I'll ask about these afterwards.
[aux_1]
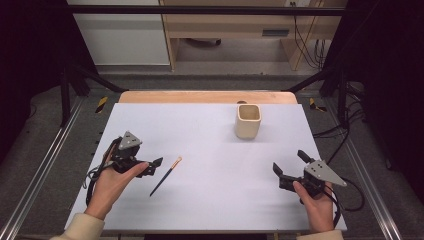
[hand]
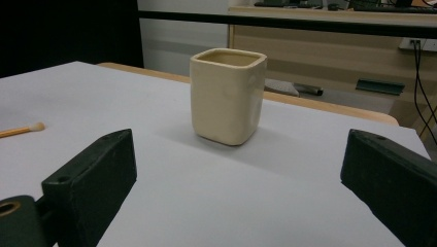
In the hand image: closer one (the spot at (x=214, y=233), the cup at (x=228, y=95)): the spot at (x=214, y=233)
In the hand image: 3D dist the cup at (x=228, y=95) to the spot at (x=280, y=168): 10.4 centimetres
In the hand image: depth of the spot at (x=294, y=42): 132.0 centimetres
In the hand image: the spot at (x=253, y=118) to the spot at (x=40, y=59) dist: 151.0 centimetres
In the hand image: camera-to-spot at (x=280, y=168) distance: 26.1 centimetres
